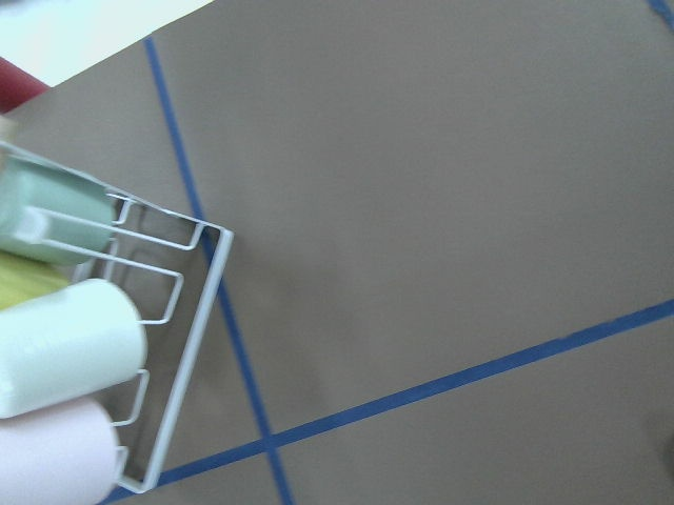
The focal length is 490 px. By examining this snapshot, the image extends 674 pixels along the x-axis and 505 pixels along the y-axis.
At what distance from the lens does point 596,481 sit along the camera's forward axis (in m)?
0.317

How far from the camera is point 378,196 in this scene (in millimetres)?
391

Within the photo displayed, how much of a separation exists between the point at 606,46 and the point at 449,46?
0.378ft

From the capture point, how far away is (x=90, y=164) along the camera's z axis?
18.79 inches

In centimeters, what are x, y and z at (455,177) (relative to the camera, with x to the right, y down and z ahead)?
(9.1, -6.0, 37.7)

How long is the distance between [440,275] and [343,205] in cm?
9.6

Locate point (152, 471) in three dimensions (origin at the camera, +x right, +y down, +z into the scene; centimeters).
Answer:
(-15.1, 17.6, 39.8)

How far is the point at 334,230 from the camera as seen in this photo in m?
0.396

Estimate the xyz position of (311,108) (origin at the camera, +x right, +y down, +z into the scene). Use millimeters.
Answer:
(-23, -126, 421)

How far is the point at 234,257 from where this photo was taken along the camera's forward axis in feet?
1.368

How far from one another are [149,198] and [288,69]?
0.565ft

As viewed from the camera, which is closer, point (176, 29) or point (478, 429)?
point (478, 429)

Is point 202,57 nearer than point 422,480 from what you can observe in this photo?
No

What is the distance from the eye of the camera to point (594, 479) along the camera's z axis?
31.8 centimetres

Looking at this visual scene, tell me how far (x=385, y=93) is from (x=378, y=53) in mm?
38

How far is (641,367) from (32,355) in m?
0.375

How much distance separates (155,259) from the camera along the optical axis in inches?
17.17

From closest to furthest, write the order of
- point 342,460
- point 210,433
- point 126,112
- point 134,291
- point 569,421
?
point 569,421
point 342,460
point 210,433
point 134,291
point 126,112

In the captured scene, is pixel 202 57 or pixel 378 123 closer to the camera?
pixel 378 123

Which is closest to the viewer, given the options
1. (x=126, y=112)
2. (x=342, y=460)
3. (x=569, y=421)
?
(x=569, y=421)

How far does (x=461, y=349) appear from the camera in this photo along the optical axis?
1.161 feet

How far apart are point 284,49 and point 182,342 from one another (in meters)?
0.272

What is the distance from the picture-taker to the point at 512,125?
1.219ft
